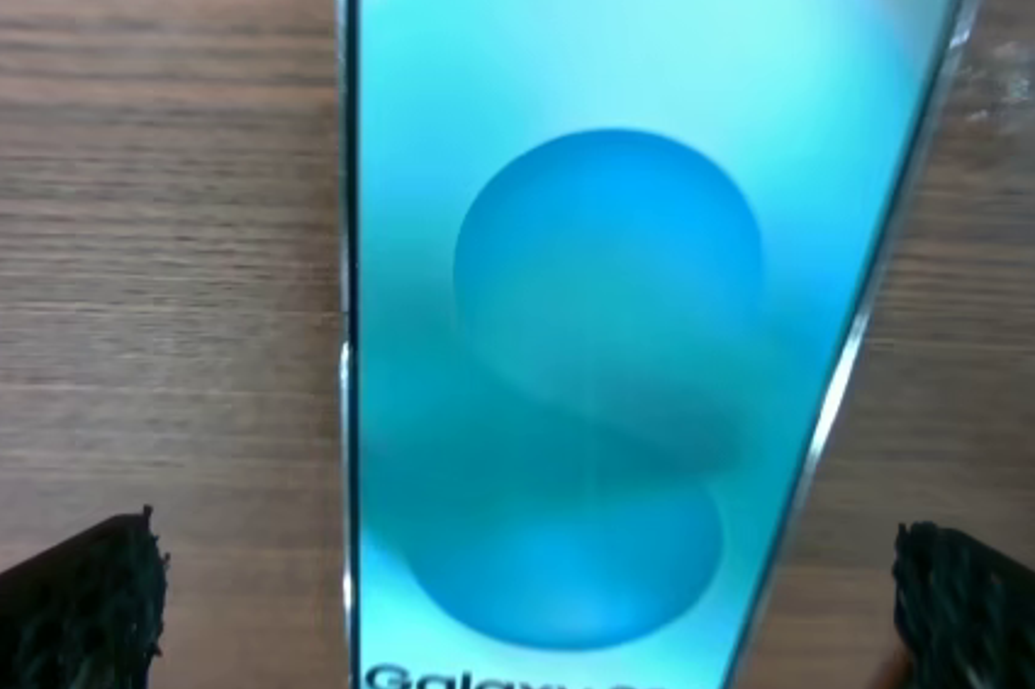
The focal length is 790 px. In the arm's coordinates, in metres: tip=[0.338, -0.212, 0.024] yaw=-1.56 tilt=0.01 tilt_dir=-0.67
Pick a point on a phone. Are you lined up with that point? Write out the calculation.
Phone: pixel (649, 64)
Spot straight below the gripper: (537, 437)
Error right in the picture ≈ 0.013 m
Error up in the picture ≈ 0.055 m
Picture right, in the arm's axes = (cos(yaw), sin(yaw)) = (cos(-1.56), sin(-1.56)) = (0.011, -1.000)
Picture up, in the arm's axes = (-sin(yaw), cos(yaw)) = (1.000, 0.011)
Move = error right × picture right + error up × picture up = 0.013 × (0.011, -1.000) + 0.055 × (1.000, 0.011) = (0.055, -0.012) m
Target = tip + move = (0.338, -0.212) + (0.055, -0.012) = (0.393, -0.224) m
Distance to move = √(0.055² + (-0.012)²) = 0.056 m
Lined up (within 0.02 m)? 0.056 ≥ 0.02, so no
